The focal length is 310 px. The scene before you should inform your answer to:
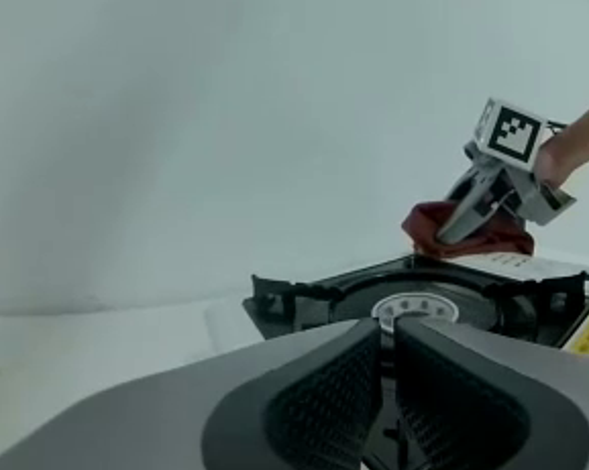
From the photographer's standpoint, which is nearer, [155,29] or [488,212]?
[488,212]

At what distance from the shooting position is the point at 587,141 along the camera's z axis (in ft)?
0.78

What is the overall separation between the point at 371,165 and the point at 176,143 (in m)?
0.34

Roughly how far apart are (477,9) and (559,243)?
2.530 ft

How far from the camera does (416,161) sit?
56.7 centimetres

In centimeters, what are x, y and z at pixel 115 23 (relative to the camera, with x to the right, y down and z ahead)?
(-31.5, -31.8, 42.2)

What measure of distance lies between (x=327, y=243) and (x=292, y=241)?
64 mm

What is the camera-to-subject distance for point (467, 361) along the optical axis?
0.229ft

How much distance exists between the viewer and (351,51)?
19.56 inches

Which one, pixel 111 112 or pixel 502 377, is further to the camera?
pixel 111 112

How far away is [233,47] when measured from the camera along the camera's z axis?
18.34 inches

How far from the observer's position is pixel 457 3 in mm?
503

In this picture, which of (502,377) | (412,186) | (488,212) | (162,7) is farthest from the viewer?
(412,186)

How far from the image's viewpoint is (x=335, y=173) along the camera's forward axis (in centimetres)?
54.5

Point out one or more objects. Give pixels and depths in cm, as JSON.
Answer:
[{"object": "red-brown cloth", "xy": [469, 235], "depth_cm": 33.7}]

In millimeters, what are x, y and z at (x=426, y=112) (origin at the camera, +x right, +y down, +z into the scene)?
(262, -246, 548)

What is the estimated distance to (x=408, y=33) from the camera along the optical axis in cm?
50.3

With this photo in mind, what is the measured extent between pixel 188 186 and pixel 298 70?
268mm
